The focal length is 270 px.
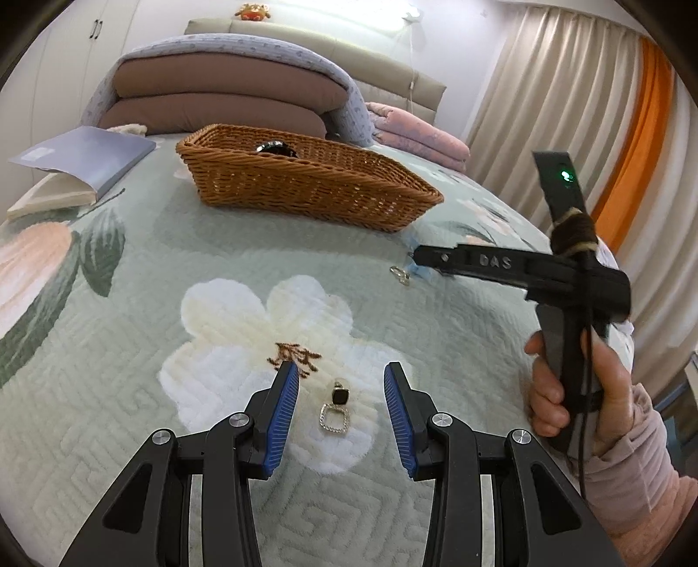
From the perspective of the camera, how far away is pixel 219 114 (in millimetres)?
481

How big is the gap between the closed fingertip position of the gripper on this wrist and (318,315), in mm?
52

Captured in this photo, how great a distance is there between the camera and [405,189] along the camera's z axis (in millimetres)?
246

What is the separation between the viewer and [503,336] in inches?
8.76

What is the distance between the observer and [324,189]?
9.53 inches

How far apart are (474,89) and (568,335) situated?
8.736 feet

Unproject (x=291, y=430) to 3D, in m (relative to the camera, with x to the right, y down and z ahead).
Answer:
(-0.024, 0.061, 0.113)

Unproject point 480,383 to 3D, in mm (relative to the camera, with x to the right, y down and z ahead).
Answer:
(98, 61, 170)

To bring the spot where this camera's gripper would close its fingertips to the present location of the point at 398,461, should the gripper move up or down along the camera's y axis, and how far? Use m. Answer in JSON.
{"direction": "down", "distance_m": 0.046}

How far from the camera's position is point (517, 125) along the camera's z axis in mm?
1423

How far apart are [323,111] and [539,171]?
699 millimetres

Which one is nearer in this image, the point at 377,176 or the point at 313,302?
the point at 313,302

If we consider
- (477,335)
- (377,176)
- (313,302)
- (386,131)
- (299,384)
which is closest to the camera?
(299,384)

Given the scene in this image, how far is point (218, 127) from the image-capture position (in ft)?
0.94

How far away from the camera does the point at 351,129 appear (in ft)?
2.32

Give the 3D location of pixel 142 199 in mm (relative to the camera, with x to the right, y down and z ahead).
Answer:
(-216, -106, 215)

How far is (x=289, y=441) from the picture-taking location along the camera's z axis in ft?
0.36

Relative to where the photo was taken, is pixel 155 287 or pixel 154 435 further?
pixel 155 287

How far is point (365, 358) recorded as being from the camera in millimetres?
159

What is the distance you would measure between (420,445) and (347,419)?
6.4cm

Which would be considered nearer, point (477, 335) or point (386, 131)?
point (477, 335)

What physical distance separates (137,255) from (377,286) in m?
0.19

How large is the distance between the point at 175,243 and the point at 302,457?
0.18 m

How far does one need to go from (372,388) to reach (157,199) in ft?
0.90

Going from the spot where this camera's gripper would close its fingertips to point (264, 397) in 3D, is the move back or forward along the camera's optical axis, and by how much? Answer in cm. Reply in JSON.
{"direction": "back", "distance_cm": 3.4}

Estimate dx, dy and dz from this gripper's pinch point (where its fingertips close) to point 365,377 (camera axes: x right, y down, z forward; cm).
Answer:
(1.3, 1.0, 1.8)

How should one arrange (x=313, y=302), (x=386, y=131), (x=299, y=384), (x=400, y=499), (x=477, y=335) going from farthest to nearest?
(x=386, y=131)
(x=477, y=335)
(x=313, y=302)
(x=299, y=384)
(x=400, y=499)
